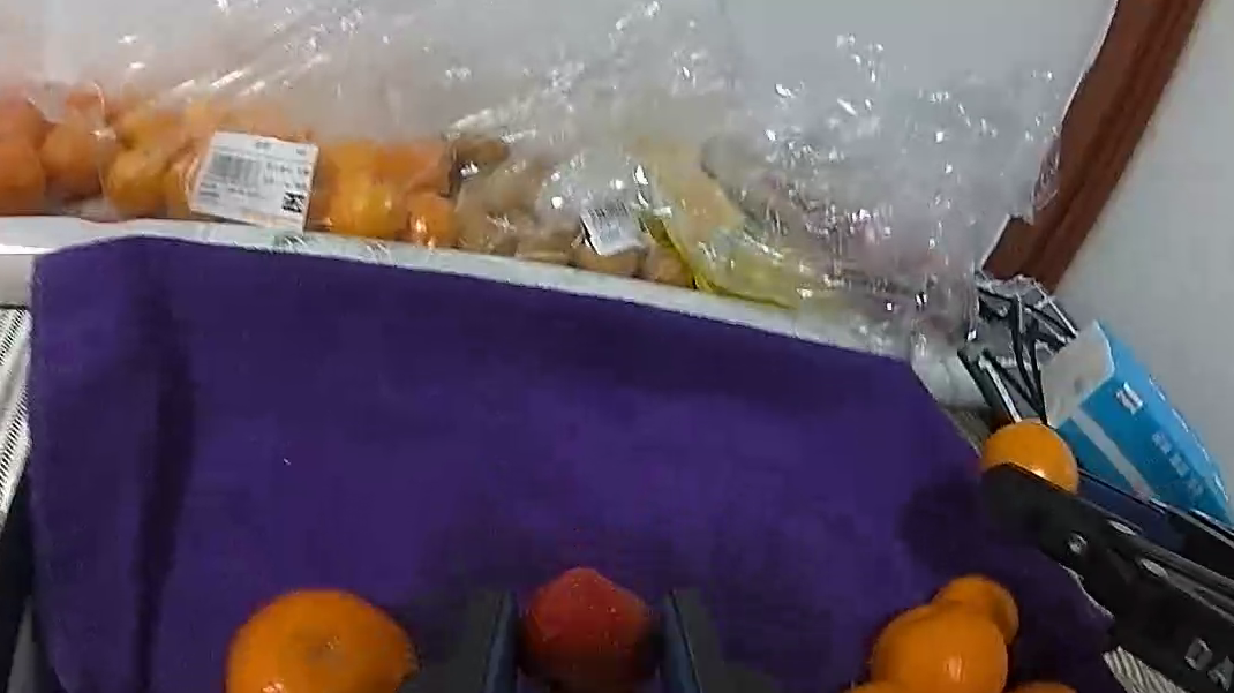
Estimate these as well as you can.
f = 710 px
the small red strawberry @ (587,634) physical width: 0.024 meters
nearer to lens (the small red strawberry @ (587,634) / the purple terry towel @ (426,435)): The small red strawberry
